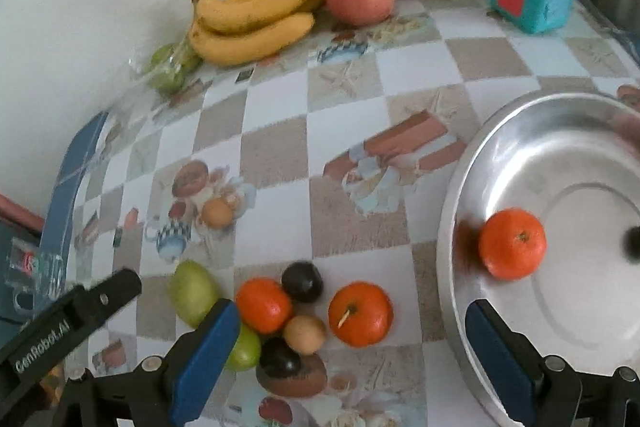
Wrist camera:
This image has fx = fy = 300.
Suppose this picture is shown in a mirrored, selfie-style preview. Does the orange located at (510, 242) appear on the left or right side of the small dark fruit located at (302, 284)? left
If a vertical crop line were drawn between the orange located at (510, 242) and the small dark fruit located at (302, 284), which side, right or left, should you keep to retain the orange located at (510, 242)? right
